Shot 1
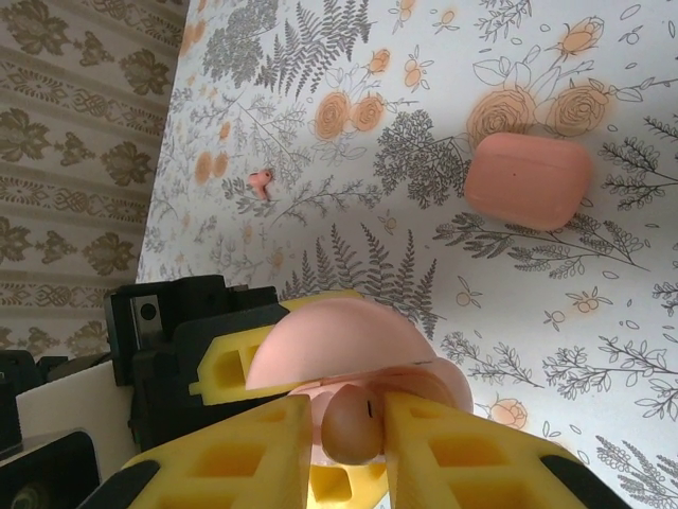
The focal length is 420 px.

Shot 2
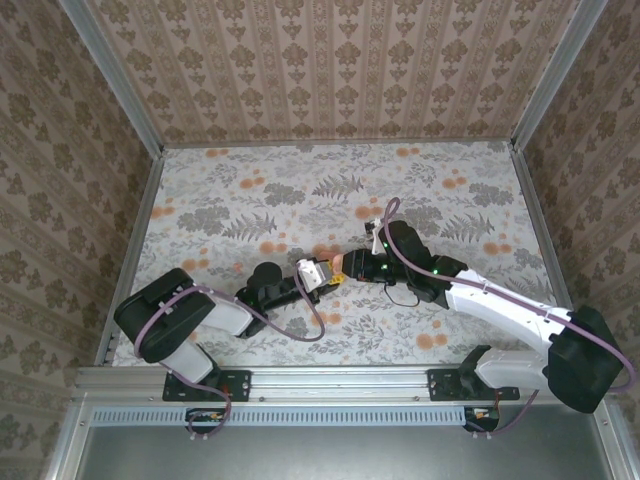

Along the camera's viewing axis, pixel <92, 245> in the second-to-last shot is 24.4 in out.
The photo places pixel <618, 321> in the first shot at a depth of 7.4 in.
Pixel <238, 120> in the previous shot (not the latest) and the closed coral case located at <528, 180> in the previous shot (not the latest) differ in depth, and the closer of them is the closed coral case located at <528, 180> in the previous shot (not the latest).
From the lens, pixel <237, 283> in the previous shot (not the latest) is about 16.1 in away.
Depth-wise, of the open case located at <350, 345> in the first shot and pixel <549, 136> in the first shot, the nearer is the open case located at <350, 345> in the first shot.
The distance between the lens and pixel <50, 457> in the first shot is 3.9 in.
